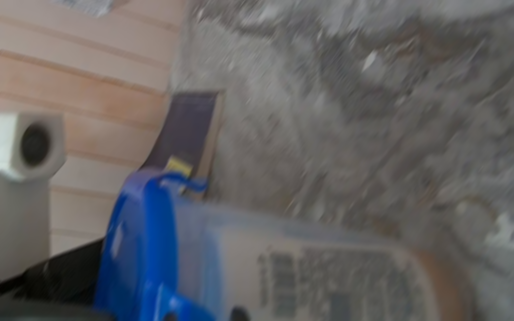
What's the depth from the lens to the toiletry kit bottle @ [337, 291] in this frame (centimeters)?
Approx. 14.8 cm.
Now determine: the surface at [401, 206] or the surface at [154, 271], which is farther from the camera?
The surface at [401, 206].
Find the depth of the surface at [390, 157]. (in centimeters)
Approx. 23.3 cm.
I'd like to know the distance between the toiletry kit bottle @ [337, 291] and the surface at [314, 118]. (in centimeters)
Approx. 16.9 cm.
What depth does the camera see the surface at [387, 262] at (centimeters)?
Approx. 17.1 cm.
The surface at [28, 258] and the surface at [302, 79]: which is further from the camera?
The surface at [302, 79].
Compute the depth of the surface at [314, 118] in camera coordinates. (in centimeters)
Approx. 30.0 cm.
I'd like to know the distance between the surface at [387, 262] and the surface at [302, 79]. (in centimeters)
Approx. 17.7 cm.
